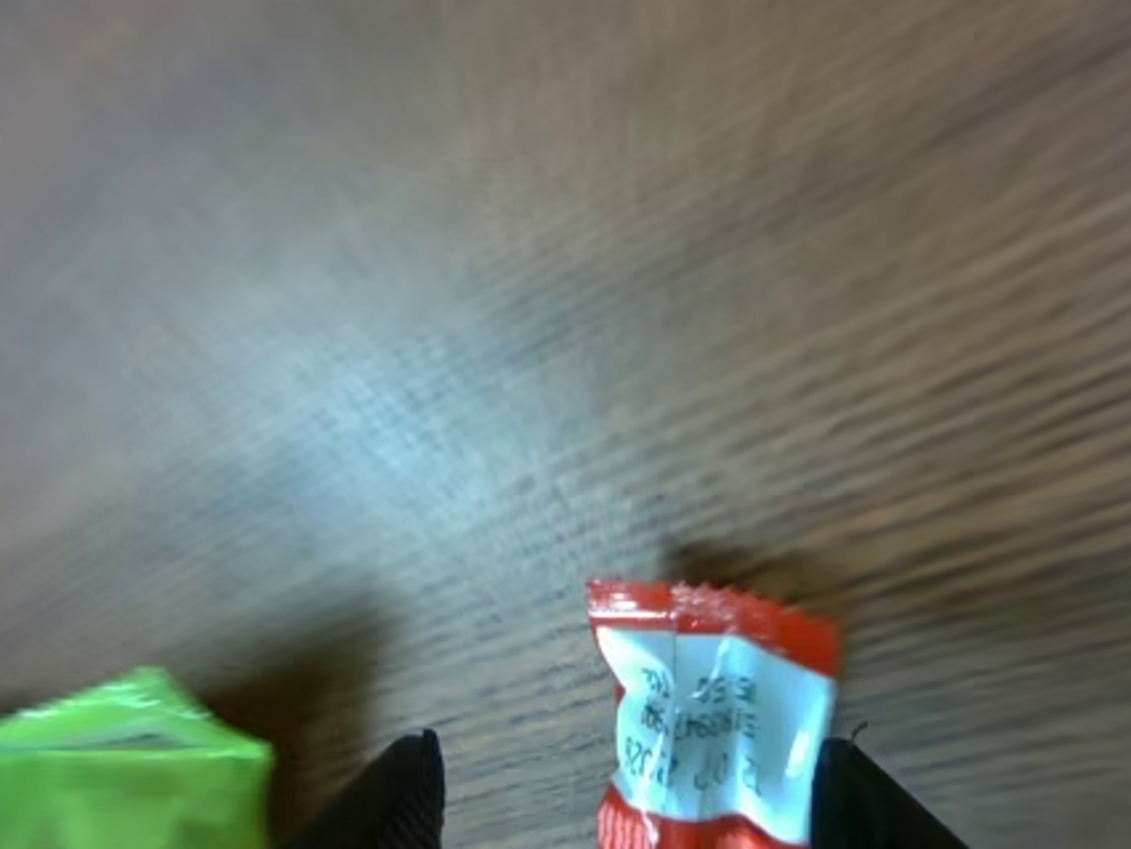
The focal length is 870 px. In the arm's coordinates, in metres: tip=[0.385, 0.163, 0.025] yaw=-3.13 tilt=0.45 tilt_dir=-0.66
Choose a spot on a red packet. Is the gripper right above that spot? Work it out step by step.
Red packet: pixel (725, 661)
Where the gripper would land: (663, 725)
Gap right in the image ≈ 0.006 m
Gap up in the image ≈ 0.008 m
Image right, in the arm's axes = (cos(yaw), sin(yaw)) = (cos(-3.13), sin(-3.13)) = (-1.000, -0.012)
Image up, in the arm's axes = (-sin(yaw), cos(yaw)) = (0.012, -1.000)
Move = gap right × image right + gap up × image up = 0.006 × (-1.000, -0.012) + 0.008 × (0.012, -1.000) = (-0.006, -0.008) m
Target = tip + move = (0.385, 0.163) + (-0.006, -0.008) = (0.379, 0.155) m
Distance to move = √((-0.006)² + (-0.008)²) = 0.010 m
Lined up (within 0.02 m)? 0.010 < 0.02, so yes
